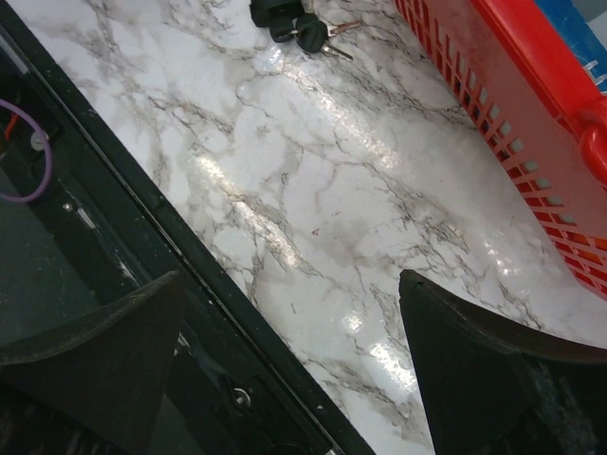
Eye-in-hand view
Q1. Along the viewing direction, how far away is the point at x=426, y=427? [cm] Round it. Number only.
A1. 37

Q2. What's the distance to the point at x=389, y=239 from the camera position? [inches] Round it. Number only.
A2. 15

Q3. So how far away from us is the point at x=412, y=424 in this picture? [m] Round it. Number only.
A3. 0.37

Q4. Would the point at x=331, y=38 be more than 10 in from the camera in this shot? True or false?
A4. True

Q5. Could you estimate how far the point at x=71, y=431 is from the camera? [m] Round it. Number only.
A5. 0.08

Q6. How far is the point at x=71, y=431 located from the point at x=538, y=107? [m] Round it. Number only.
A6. 0.23

